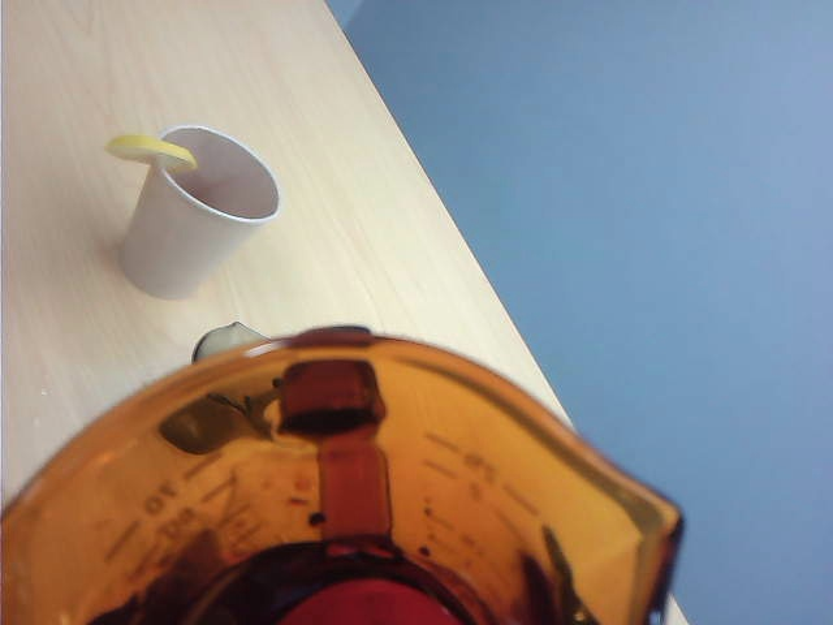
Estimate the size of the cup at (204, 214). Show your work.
Physical size ≈ 10.9 cm
Opposite edges: (174, 298), (232, 138)
Size in the image = sqrt((232 - 174)^2 + (298 - 138)^2) = 170 px
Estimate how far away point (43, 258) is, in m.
0.348
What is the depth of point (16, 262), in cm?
33.5
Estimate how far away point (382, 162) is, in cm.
70.3
